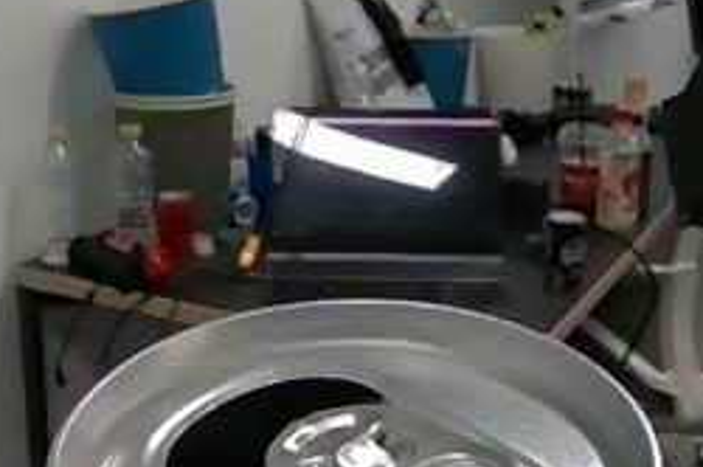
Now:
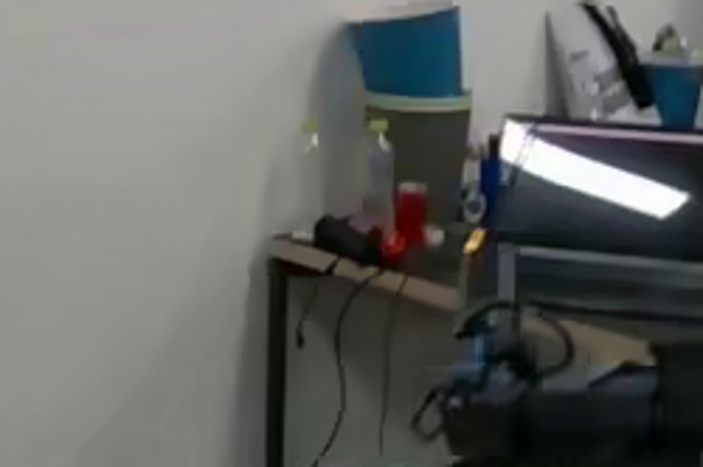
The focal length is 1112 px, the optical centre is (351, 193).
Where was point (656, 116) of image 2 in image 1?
[427, 95]
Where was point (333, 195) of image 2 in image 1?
[86, 211]
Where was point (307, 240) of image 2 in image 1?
[61, 266]
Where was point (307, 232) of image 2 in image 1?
[60, 255]
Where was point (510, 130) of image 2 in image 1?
[280, 124]
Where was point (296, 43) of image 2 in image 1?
[30, 43]
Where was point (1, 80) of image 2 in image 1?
out of view
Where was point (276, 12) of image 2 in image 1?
[3, 9]
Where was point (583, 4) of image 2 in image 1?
out of view
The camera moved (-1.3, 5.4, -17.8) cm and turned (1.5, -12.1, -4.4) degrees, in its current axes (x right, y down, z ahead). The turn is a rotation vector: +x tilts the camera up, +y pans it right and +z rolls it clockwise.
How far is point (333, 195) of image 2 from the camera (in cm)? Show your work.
Match in image 1: (86, 211)
Lens distortion: small
Corrected for the turn = (86, 211) rotated by (-1.5, 12.1, 4.4) degrees = (324, 228)
Shift in y = 228 − 195 = 33 px
Pixels from centre = 228 − 193 = 35 px
Depth = (focal length × move down − pixels from centre × move ahead) / shift = (1112 × 5.4 − 35 × (-17.8)) / 33 = (6004.8 − (-623)) / 33 = 6627.8 / 33 = 200.8 cm
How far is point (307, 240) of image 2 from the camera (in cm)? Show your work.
Match in image 1: (61, 266)
Lens distortion: small
Corrected for the turn = (61, 266) rotated by (-1.5, 12.1, 4.4) degrees = (296, 280)
Shift in y = 280 − 240 = 40 px
Pixels from centre = 280 − 193 = 87 px
Depth = (focal length × move down − pixels from centre × move ahead) / shift = (1112 × 5.4 − 87 × (-17.8)) / 40 = (6004.8 − (-1548.6)) / 40 = 7553.4 / 40 = 188.8 cm
